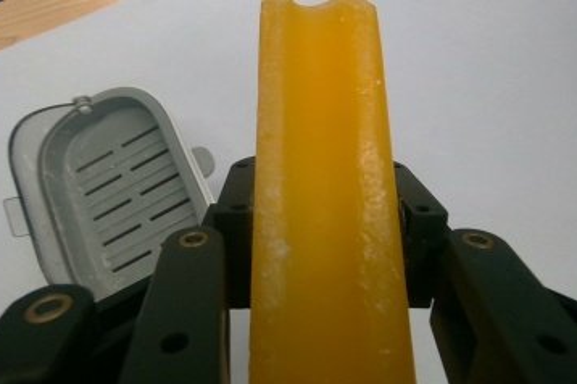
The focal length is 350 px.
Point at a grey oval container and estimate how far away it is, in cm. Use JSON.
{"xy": [112, 184], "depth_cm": 20.3}
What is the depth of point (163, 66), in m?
0.26
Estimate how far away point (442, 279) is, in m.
0.08
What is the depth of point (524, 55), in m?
0.30
